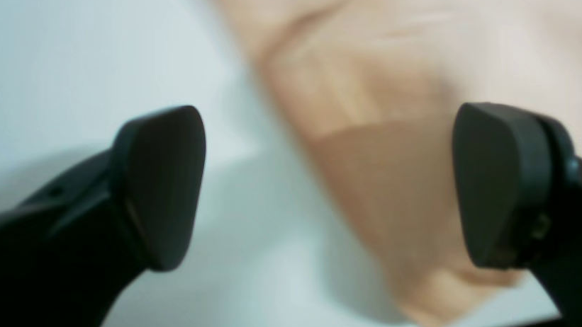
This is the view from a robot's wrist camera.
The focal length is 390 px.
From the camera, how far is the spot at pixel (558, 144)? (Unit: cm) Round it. about 7 cm
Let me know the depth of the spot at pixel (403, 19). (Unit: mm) about 144 mm
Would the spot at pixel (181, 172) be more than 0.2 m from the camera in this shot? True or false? false
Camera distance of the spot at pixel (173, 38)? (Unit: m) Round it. about 0.16 m
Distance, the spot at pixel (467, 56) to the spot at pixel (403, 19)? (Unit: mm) about 29 mm
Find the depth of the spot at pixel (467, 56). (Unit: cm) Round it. about 14 cm
